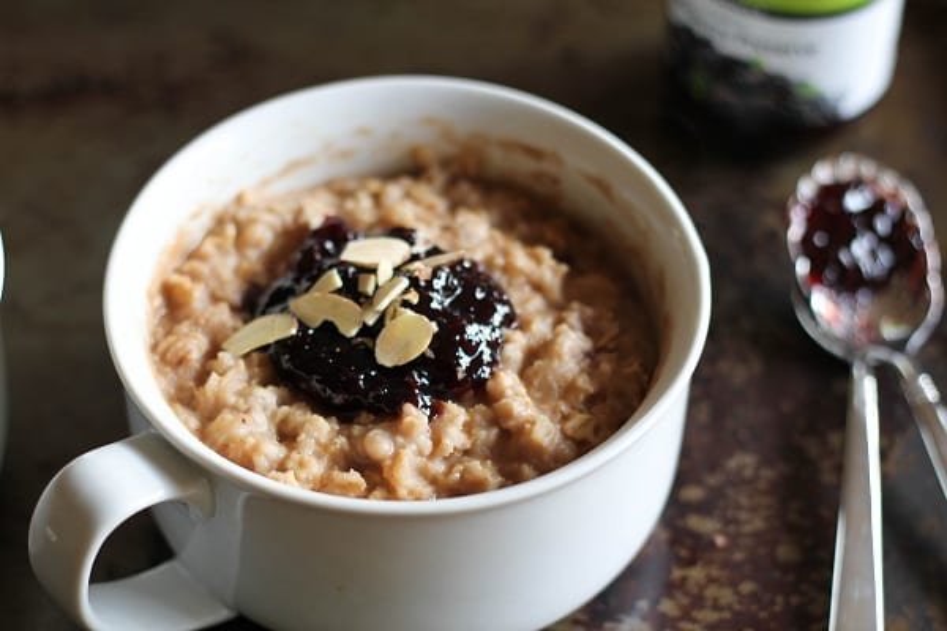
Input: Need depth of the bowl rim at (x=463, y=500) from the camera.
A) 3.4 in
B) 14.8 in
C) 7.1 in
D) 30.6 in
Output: B
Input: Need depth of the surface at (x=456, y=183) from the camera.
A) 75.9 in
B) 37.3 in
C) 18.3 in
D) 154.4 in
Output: C
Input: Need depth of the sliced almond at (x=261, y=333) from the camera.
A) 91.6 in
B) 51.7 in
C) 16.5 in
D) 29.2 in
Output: C
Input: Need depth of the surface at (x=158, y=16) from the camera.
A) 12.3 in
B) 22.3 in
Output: B
